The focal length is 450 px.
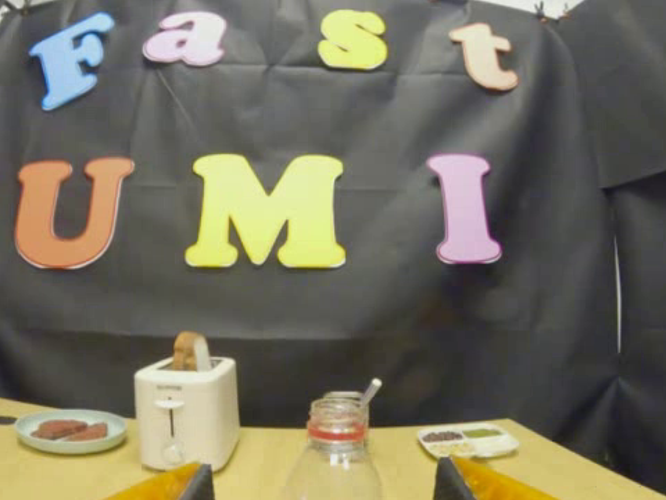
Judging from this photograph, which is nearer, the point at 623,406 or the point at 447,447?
the point at 447,447

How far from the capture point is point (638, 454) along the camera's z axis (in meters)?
0.849

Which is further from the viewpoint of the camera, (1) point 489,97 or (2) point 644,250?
(1) point 489,97

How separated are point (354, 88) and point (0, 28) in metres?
1.205

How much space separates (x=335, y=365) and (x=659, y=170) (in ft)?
3.146

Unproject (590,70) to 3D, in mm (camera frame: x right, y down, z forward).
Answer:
(782, -650, 1130)

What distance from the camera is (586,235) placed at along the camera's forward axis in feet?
3.458

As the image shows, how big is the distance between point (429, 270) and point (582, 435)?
2.171 ft

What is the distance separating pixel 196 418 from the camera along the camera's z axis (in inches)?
20.49

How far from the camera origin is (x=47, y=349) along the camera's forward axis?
2.787 feet

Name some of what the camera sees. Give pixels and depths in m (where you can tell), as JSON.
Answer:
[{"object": "plate", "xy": [71, 432]}, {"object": "small white tray", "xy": [468, 442], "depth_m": 0.638}, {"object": "white toaster", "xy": [186, 414], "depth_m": 0.520}]

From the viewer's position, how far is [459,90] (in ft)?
3.708

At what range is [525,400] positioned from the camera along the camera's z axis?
958 mm

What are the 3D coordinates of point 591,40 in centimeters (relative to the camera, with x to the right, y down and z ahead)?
(80.0, -76.8, 110.7)

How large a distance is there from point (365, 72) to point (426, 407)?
3.152 feet

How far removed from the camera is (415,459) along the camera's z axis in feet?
1.945

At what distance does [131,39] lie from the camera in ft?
3.561

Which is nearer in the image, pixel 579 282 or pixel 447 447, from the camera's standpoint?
pixel 447 447
